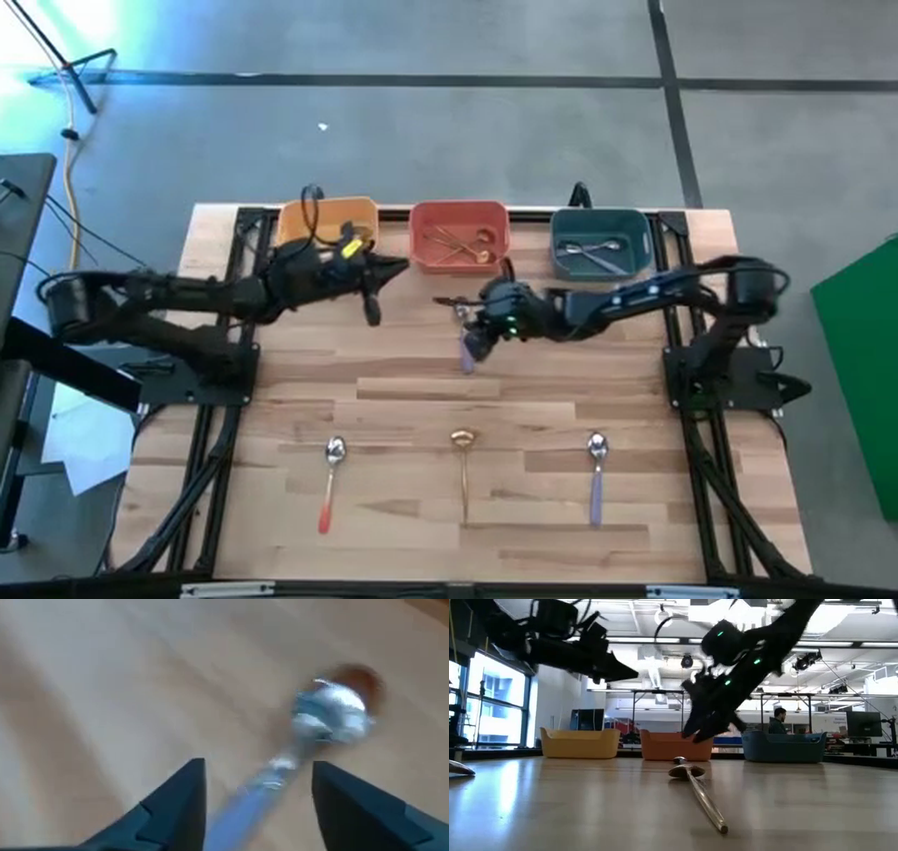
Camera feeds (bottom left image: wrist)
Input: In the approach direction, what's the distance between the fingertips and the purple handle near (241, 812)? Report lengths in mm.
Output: about 36 mm
